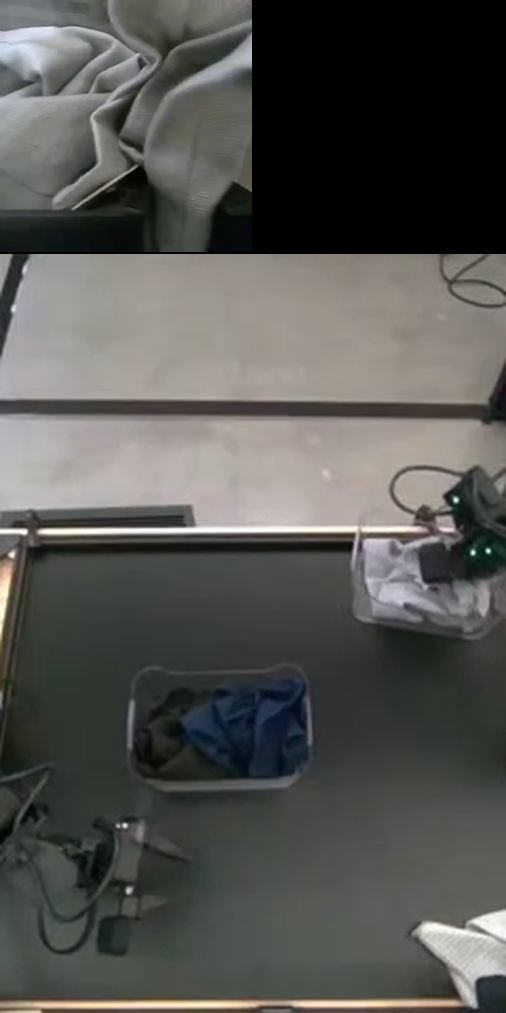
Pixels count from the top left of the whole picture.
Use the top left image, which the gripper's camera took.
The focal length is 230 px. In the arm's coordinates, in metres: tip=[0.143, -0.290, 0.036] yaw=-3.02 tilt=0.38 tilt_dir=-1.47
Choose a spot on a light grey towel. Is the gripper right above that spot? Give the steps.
Light grey towel: pixel (69, 133)
Spot straight below the gripper: (174, 165)
Error right in the image ≈ -0.047 m
Error up in the image ≈ 0.016 m
Image right, in the arm's axes = (cos(yaw), sin(yaw)) = (cos(-3.02), sin(-3.02)) = (-0.993, -0.121)
Image up, in the arm's axes = (-sin(yaw), cos(yaw)) = (0.121, -0.993)
Move = error right × image right + error up × image up = -0.047 × (-0.993, -0.121) + 0.016 × (0.121, -0.993) = (0.049, -0.010) m
Target = tip + move = (0.143, -0.290) + (0.049, -0.010) = (0.192, -0.300) m
Distance to move = √(0.049² + (-0.010)²) = 0.050 m
Lined up (within 0.02 m)? 0.050 ≥ 0.02, so no
